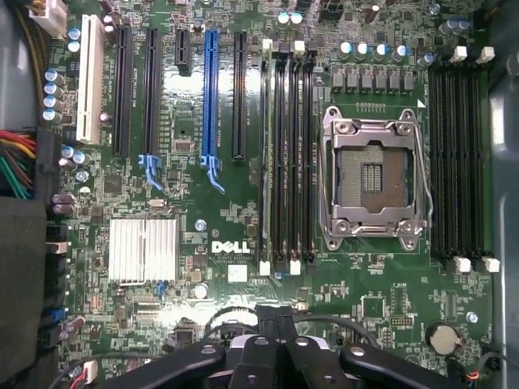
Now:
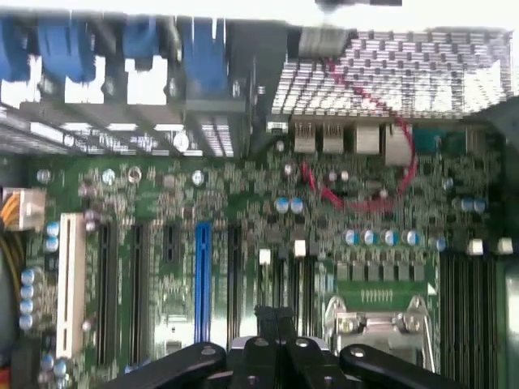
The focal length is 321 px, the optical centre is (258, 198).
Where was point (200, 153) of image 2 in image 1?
out of view
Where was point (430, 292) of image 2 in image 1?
[419, 106]
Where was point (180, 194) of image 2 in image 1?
[190, 12]
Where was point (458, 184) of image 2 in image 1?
[445, 11]
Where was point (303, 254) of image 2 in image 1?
[303, 50]
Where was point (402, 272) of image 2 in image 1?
[393, 81]
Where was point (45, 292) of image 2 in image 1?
[66, 96]
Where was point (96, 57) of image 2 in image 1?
out of view
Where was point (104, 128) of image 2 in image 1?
out of view
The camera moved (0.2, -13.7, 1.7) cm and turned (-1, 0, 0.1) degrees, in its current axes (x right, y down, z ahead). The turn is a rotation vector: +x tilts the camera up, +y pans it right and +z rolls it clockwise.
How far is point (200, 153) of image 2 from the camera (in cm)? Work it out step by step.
Same point in image 1: out of view, so can't triangulate
Estimated depth ≈ 19.6 cm
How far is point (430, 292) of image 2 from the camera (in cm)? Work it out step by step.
Same point in image 1: (419, 106)
Lens distortion: small
With the camera's turn undone = (419, 106) rotated by (1, 0, -0.1) degrees = (420, 100)
Disparity in y = 100 - 292 = -192 px
Pixels from centre = 100 - 198 = -98 px
Depth = (focal length * move down - pixels from centre * move ahead) / disparity = (321 * (-13.7) - (-98) * 1.7) / (-192) = (-4397.7 - (-166.6)) / (-192) = -4231.1 / (-192) = 22.0 cm
